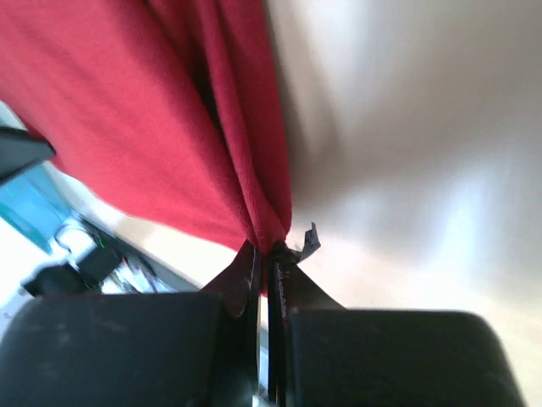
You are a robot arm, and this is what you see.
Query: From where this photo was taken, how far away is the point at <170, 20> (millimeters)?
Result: 107
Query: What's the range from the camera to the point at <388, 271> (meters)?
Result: 0.15
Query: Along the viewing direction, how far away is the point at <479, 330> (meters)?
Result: 0.03
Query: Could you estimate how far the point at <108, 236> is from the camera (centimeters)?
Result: 56
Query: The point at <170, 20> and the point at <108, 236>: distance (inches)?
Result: 21
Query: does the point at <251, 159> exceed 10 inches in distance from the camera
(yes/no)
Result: no
